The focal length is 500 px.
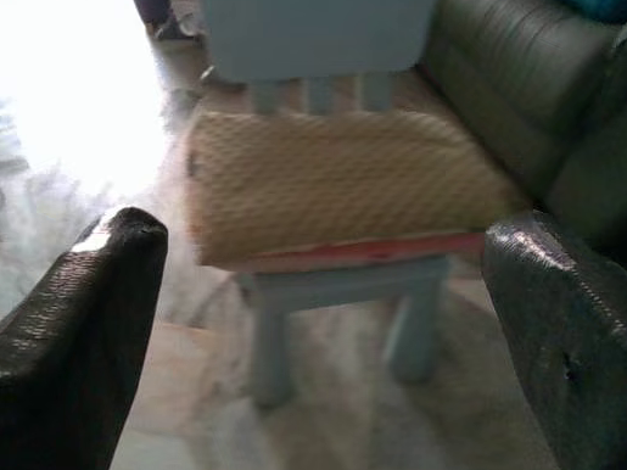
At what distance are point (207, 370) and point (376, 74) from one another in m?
0.623

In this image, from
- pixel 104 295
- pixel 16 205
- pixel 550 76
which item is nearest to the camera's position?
pixel 104 295

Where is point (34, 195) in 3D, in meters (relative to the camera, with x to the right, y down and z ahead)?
(-0.729, -0.103, 1.264)

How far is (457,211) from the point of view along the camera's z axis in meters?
0.690

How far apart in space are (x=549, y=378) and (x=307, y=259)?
1.992 feet

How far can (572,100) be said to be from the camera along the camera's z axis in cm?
101.1

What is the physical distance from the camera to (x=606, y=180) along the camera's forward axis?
1028 mm

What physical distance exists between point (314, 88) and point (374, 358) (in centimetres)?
52.1

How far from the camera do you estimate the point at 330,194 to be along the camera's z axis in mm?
681

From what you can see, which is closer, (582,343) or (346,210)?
(582,343)

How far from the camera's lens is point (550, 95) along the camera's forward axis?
1048mm

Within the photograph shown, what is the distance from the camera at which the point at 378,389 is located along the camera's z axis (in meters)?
0.934

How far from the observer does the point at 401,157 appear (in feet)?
2.451

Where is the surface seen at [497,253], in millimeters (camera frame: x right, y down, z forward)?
(35, 4, 97)

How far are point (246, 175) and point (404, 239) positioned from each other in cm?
23.7

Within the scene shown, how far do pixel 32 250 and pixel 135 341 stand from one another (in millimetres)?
1223

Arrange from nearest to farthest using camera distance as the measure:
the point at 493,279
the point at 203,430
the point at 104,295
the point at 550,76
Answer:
the point at 104,295, the point at 493,279, the point at 203,430, the point at 550,76

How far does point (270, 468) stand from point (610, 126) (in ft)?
2.992

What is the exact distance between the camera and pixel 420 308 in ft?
2.721

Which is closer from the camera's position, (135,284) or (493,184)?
(135,284)

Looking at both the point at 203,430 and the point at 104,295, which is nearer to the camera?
the point at 104,295

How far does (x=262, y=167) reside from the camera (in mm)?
708

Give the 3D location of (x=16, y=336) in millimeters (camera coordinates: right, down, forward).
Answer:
(-37, 13, 60)
